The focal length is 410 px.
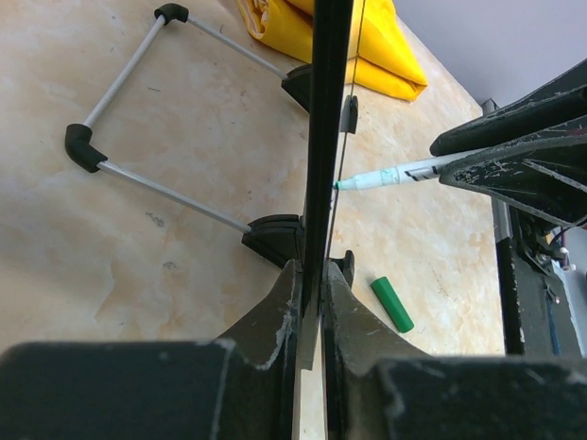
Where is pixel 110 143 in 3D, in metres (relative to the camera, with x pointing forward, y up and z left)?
(0.214, 0.039, 0.095)

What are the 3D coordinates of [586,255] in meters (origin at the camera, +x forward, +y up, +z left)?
(0.667, -0.060, -0.499)

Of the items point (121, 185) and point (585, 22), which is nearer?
point (121, 185)

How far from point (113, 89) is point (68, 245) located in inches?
3.90

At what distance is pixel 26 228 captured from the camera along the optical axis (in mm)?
171

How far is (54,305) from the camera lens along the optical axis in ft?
0.54

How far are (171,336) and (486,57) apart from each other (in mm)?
765

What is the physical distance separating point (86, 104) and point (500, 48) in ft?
2.40

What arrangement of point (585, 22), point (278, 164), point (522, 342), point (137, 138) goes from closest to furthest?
1. point (137, 138)
2. point (278, 164)
3. point (522, 342)
4. point (585, 22)

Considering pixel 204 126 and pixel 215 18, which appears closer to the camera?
pixel 204 126

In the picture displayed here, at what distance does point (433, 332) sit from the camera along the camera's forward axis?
1.015 feet

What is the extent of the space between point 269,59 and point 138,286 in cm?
23.9

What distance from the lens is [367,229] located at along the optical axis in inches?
12.59

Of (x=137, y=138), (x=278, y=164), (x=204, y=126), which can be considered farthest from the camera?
(x=278, y=164)

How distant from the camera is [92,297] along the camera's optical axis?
0.570 ft

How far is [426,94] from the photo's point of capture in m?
0.56

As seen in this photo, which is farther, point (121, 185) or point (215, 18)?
point (215, 18)

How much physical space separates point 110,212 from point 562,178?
212 mm

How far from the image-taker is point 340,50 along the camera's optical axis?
0.224 ft

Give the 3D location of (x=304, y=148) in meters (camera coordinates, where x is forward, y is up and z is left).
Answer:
(0.318, 0.055, -0.009)

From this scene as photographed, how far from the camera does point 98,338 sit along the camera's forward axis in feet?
0.56

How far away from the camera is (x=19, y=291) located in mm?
159

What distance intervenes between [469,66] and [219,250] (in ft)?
2.33
